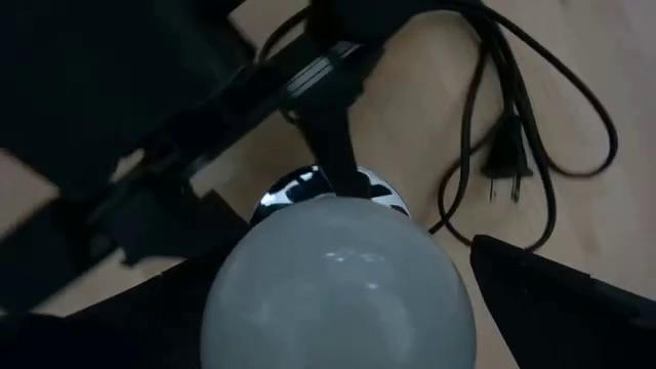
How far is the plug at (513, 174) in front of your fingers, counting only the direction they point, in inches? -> 3.8 in.
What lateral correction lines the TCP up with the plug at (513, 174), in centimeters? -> 10.0 cm to the right.
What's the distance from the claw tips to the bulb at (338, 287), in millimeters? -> 43 mm.
